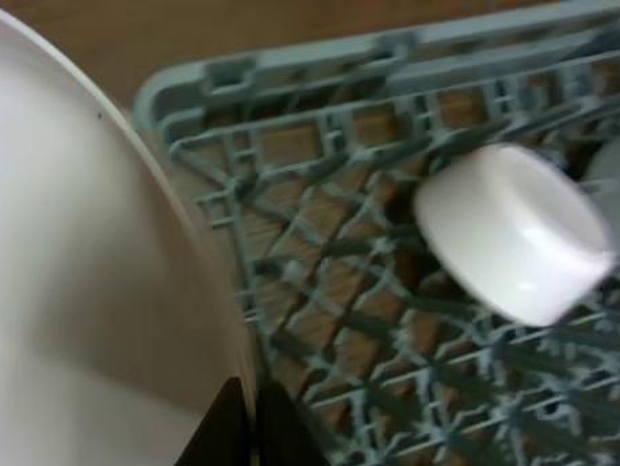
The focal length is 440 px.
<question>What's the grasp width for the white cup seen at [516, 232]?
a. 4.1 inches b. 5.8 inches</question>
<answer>a.</answer>
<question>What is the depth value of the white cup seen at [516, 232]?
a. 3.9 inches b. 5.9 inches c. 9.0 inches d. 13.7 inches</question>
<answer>c.</answer>
